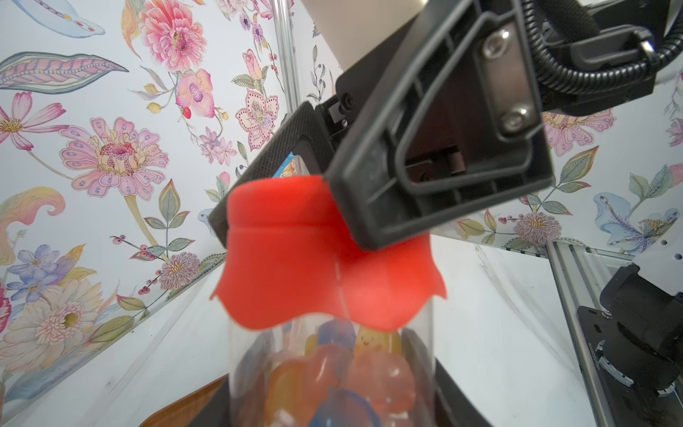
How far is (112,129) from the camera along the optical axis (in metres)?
0.428

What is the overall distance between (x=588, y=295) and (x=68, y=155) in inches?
37.10

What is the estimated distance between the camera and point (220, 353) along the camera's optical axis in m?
0.405

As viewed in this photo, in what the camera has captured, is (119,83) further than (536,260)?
No

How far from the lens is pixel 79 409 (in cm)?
34.8

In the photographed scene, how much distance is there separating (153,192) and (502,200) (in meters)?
0.606

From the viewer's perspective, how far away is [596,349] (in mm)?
360

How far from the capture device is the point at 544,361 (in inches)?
14.11

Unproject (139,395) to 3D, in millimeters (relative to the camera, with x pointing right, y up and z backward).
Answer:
(-298, -263, -358)

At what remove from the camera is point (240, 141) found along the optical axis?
2.180 feet

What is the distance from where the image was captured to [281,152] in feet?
0.372

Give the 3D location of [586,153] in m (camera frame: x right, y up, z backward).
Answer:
(0.525, 0.108, -0.505)

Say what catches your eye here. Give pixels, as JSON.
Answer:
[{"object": "clear jar", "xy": [417, 355]}, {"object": "red soft lid", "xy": [295, 266]}]

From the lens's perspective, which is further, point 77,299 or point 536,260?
point 536,260

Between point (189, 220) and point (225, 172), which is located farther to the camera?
point (225, 172)

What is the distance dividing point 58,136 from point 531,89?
0.584 m

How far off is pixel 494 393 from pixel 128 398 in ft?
1.734

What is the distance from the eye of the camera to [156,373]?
0.384 meters
